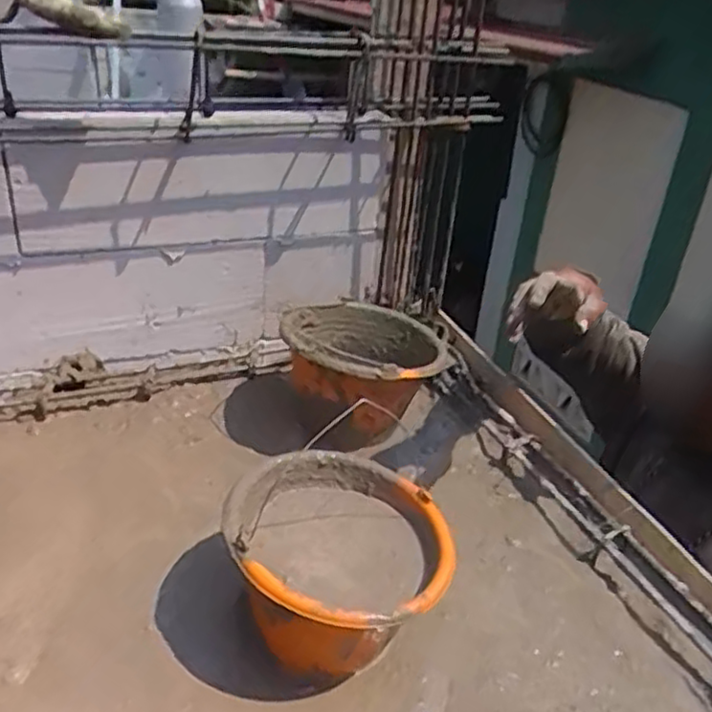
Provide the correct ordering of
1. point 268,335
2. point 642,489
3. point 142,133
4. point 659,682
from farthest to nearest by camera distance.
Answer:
1. point 268,335
2. point 642,489
3. point 142,133
4. point 659,682

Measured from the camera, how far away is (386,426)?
1071 mm

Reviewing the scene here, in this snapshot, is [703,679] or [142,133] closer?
[703,679]

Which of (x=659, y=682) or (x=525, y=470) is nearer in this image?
(x=659, y=682)

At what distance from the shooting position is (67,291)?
3.658 feet

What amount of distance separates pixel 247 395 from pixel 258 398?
0.067ft

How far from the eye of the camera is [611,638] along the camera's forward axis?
852 mm

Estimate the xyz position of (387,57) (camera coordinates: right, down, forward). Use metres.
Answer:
(0.052, -0.503, 1.191)

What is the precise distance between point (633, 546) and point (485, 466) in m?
0.253

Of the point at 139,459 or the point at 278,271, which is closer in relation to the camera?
the point at 139,459

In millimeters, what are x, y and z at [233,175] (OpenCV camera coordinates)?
(-192, -284, 1111)

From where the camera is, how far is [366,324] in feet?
3.797

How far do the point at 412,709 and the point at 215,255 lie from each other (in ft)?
2.487

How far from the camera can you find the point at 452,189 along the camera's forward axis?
1.249m

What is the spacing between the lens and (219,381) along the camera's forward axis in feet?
3.977

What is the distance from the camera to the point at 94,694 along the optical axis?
0.729 meters

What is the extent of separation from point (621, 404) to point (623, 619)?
390 mm

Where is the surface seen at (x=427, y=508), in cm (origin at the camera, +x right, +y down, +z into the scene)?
(8.3, 17.7, 81.8)

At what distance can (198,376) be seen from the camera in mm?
1216

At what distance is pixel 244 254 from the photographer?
1203mm

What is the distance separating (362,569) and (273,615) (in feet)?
0.366

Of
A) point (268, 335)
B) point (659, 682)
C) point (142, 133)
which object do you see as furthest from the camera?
point (268, 335)

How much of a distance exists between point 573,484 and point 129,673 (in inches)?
25.77
